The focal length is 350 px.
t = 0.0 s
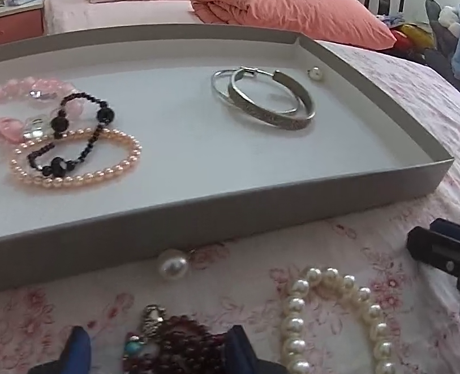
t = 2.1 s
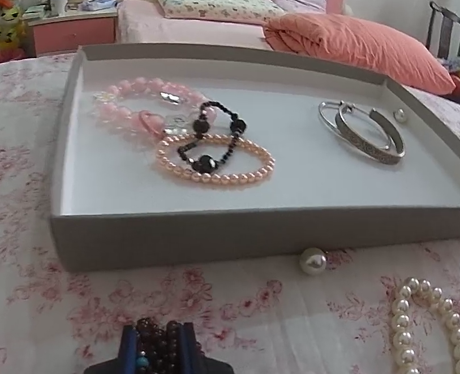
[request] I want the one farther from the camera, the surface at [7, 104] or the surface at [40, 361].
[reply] the surface at [7, 104]
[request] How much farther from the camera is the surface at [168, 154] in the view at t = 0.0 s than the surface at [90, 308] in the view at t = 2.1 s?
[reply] 6.9 centimetres
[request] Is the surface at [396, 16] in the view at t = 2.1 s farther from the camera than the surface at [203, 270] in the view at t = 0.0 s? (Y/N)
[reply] Y
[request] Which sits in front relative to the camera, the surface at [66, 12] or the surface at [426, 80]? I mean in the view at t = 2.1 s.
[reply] the surface at [426, 80]
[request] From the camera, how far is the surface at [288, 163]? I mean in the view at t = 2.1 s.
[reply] 23.0 centimetres
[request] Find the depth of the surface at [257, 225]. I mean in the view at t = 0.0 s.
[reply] 15.8 centimetres
